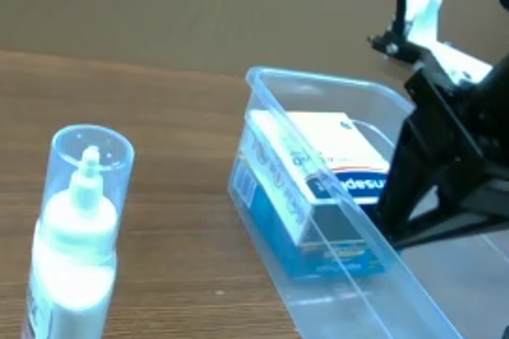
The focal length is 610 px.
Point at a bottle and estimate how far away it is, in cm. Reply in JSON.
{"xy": [73, 263], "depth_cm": 21.5}
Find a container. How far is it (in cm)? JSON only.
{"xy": [401, 326], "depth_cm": 27.1}
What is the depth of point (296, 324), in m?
0.366
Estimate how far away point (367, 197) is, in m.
0.371
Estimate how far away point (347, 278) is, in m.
0.313
